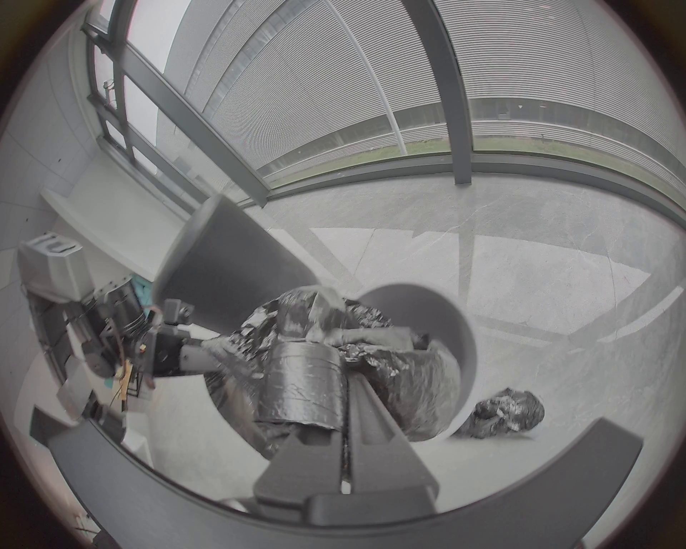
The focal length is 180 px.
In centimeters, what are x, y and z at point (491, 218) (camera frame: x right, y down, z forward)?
(42.0, -15.8, 42.5)

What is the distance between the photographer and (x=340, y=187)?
2.878 feet

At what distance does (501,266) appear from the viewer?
362mm

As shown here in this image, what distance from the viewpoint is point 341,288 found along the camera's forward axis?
0.574 metres

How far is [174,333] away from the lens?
0.159 m

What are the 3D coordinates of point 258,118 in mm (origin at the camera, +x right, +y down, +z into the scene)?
(-417, -777, 703)

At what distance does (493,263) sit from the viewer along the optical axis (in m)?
0.376

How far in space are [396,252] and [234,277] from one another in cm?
43.1

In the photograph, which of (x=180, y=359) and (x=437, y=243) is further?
(x=437, y=243)

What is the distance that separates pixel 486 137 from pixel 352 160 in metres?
0.578

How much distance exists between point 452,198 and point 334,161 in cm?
60.5

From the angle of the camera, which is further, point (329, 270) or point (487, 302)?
point (329, 270)

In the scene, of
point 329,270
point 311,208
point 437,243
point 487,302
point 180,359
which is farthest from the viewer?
point 311,208

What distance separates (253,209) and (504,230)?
1.607 meters

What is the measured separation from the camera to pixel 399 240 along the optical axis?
21.68 inches

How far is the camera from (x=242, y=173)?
3.572ft

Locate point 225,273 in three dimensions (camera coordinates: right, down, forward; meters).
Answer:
(-0.217, -0.003, 0.308)

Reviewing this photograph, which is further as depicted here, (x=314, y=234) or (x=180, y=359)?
(x=314, y=234)

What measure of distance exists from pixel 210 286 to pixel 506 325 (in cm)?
59.6

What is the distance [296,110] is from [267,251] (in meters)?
0.693

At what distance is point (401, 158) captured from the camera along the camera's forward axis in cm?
68.0

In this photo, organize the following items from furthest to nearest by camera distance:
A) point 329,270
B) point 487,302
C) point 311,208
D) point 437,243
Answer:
point 311,208
point 329,270
point 437,243
point 487,302

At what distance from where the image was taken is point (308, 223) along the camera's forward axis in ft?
2.795
